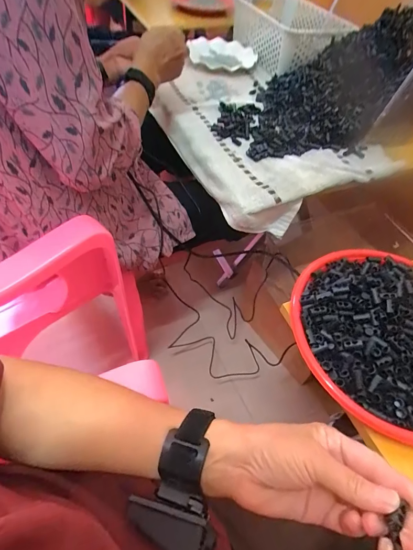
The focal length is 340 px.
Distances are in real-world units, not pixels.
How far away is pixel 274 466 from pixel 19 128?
1.429ft

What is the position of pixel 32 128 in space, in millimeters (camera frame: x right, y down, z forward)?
(-202, -170, 398)

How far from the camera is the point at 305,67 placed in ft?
2.457

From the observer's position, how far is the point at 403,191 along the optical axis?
2.375 ft

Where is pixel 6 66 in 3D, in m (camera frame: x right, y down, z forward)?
(-0.205, -0.213, 0.350)

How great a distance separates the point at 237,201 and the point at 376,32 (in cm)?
53.0

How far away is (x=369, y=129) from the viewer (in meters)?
0.647

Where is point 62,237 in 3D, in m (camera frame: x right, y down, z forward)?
(-0.198, -0.052, 0.473)

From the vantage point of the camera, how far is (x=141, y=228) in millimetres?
618

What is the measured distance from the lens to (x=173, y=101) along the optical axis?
68.1 centimetres

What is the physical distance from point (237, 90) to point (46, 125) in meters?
0.508

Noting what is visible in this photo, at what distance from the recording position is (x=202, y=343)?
0.918 meters

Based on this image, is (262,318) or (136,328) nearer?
(136,328)

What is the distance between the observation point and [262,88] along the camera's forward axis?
2.564 ft

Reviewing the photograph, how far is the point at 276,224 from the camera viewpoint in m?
0.584

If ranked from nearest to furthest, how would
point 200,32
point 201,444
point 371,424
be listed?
point 201,444 → point 371,424 → point 200,32

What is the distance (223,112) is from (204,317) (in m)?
0.521

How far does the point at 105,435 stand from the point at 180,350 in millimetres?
652

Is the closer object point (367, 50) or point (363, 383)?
point (363, 383)

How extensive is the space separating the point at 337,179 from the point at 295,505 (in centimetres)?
48.8

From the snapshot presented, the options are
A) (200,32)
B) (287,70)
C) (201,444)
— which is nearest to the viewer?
(201,444)

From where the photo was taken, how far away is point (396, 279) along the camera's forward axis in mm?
414

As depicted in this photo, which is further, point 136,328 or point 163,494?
point 136,328
